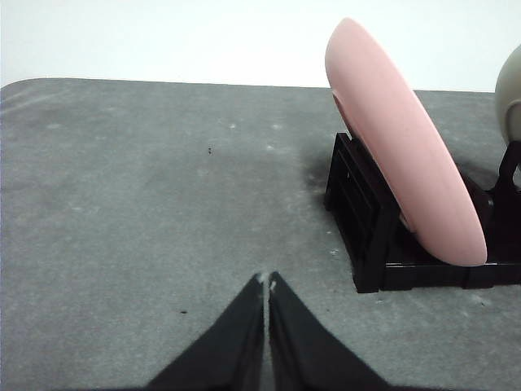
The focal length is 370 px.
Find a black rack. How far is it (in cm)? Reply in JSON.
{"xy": [389, 261], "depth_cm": 27.0}
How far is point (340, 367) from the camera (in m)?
0.071
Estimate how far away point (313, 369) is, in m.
0.071
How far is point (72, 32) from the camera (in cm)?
63.1
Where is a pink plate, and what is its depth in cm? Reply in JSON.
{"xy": [384, 113], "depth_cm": 20.3}
